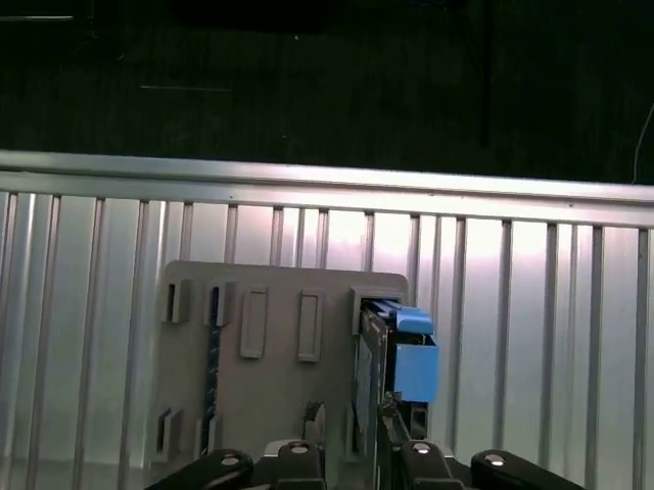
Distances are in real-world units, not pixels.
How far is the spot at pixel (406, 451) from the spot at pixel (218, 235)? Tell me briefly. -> roughly 0.272 meters
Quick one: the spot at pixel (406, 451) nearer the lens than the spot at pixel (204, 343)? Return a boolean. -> true
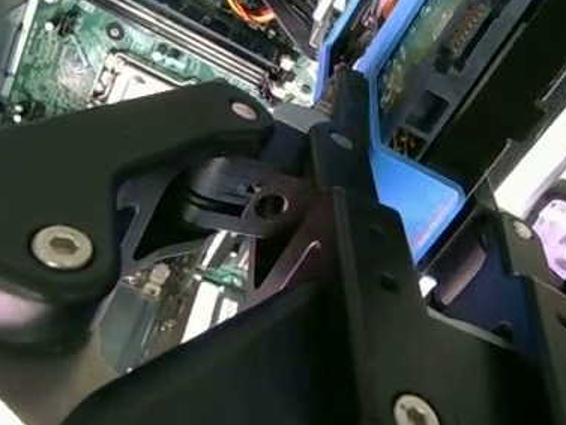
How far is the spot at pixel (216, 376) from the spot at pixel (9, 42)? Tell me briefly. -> roughly 0.402 meters
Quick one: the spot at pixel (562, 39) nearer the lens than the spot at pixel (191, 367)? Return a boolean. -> false
